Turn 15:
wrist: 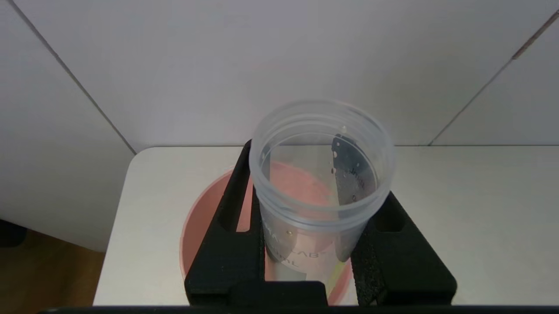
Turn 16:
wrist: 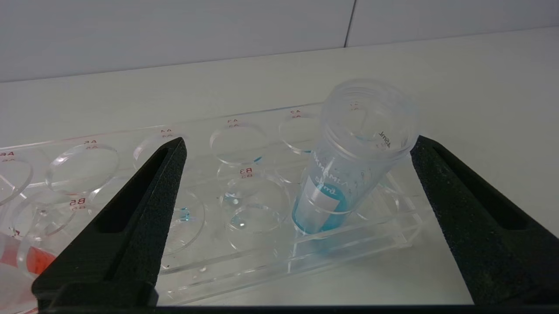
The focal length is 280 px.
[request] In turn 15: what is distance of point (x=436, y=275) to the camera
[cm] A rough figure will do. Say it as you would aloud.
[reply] seven centimetres
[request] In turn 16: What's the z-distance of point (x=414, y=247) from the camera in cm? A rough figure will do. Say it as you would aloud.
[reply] twenty centimetres
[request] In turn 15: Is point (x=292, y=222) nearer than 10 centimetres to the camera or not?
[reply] yes
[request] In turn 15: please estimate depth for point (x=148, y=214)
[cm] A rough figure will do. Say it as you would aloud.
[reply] thirty-three centimetres
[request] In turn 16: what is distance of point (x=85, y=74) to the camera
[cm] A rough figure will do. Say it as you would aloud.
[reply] thirty-one centimetres
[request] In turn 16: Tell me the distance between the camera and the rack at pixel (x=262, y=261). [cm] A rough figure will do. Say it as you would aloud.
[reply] eighteen centimetres
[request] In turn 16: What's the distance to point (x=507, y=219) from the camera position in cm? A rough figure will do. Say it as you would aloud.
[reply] eight centimetres
